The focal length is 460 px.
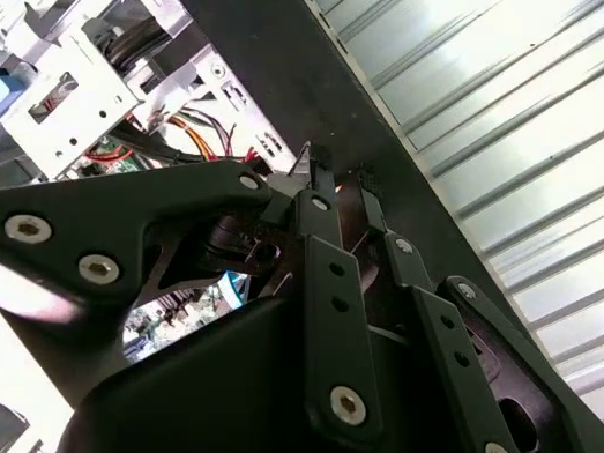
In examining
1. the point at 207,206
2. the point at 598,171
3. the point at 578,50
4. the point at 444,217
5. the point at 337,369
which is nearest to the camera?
the point at 337,369

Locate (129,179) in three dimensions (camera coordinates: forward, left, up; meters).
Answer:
(0.091, 0.035, 0.009)

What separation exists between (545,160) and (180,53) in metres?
0.274

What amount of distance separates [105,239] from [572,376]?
0.436m

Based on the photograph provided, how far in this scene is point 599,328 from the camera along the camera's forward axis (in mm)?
375

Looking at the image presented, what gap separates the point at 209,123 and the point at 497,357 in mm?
280

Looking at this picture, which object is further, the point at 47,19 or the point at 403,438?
the point at 47,19

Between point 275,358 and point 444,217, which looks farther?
point 444,217

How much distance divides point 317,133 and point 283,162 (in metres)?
0.019

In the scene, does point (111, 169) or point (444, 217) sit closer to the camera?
point (444, 217)

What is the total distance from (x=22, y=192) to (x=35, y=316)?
2.2 cm

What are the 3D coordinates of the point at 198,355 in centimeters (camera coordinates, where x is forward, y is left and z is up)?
(7.0, 1.6, -2.0)

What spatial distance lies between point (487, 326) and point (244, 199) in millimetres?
66

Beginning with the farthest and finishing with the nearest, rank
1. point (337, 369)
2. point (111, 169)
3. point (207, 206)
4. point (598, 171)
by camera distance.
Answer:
1. point (111, 169)
2. point (598, 171)
3. point (207, 206)
4. point (337, 369)

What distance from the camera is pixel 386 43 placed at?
314 millimetres

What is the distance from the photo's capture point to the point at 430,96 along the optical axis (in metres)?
0.324

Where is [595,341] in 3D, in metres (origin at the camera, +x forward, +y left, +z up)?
(0.379, -0.243, -0.095)

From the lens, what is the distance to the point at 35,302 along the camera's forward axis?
0.215ft

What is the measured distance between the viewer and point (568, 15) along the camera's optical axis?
292 millimetres

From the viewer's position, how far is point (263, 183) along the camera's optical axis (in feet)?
0.380

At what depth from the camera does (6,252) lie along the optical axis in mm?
64

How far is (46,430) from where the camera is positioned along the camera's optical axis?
0.223ft

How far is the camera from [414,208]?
0.580 feet
